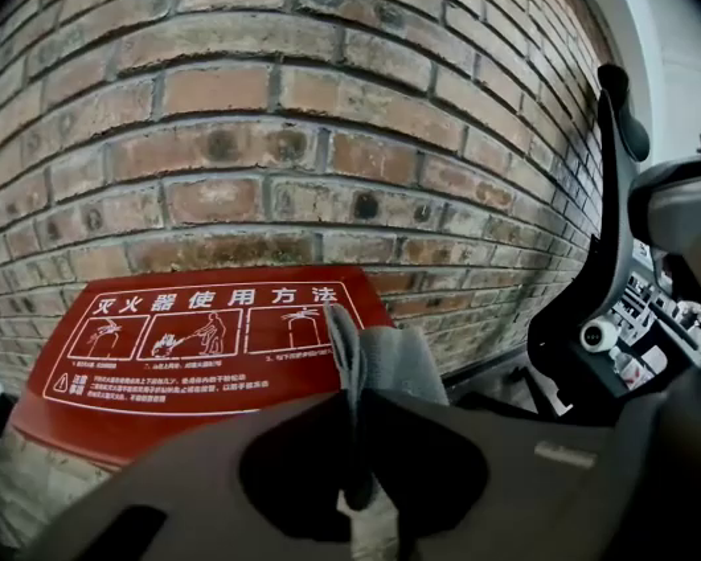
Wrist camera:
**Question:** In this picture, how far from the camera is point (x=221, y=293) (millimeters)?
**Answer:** 169

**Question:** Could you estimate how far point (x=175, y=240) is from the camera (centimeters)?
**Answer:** 18.9

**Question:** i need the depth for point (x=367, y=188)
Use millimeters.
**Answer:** 234

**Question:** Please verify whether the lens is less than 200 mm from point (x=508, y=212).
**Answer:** No.

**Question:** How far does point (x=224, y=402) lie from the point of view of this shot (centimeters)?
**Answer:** 9.5

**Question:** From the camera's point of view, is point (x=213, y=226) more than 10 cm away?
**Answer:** Yes.

